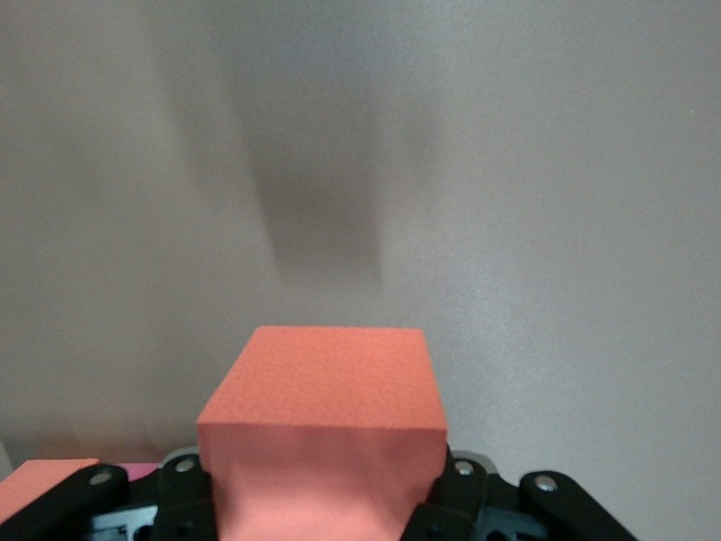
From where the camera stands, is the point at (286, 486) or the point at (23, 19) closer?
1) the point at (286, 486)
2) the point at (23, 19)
1
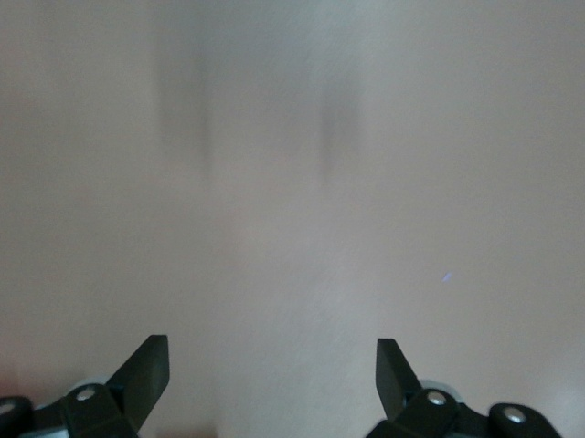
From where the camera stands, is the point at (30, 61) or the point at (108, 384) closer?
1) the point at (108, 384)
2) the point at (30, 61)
1
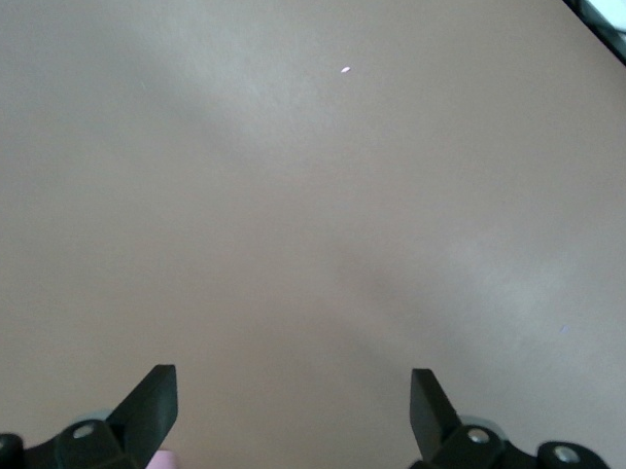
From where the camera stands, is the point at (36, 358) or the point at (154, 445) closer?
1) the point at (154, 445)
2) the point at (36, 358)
1
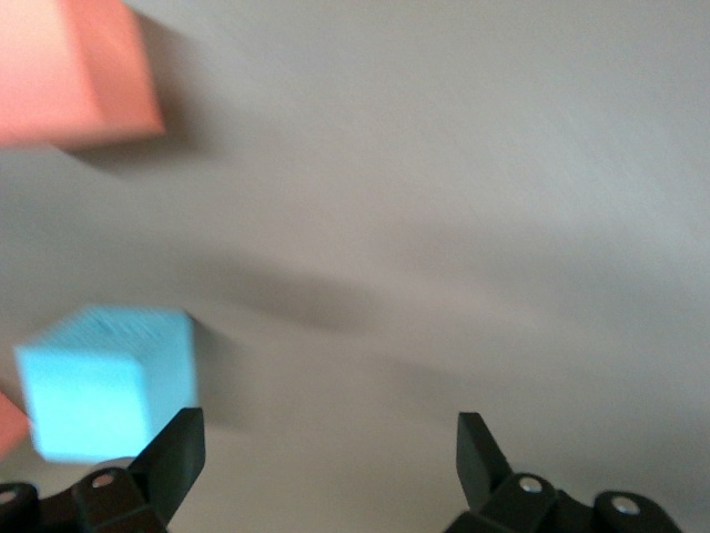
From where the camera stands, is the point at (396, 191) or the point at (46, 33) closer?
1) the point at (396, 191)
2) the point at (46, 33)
2
